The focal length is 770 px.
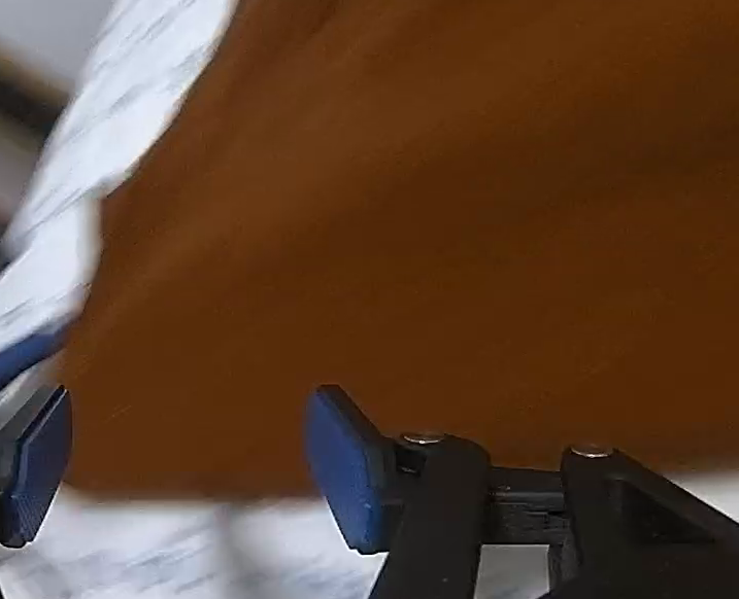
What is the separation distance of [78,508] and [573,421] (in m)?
0.245

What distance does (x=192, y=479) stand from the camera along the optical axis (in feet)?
0.859

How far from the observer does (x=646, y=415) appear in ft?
0.482

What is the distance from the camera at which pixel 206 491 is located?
25.7cm

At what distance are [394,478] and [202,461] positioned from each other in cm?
17.2

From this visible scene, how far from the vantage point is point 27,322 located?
42.5 cm

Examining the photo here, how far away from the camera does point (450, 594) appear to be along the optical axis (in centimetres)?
6.8

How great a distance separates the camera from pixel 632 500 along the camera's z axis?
0.087 meters

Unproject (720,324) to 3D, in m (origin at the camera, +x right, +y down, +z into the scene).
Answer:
(0.074, 0.007, 0.150)

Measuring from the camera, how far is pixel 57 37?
1.131 metres

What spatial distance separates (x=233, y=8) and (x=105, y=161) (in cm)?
12.0

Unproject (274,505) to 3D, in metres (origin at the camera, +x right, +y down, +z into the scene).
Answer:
(-0.028, 0.065, 0.237)

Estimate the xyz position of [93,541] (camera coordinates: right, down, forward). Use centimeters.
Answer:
(-11.2, 10.5, 30.1)

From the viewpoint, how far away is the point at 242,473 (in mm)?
245

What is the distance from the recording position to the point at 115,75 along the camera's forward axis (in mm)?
561
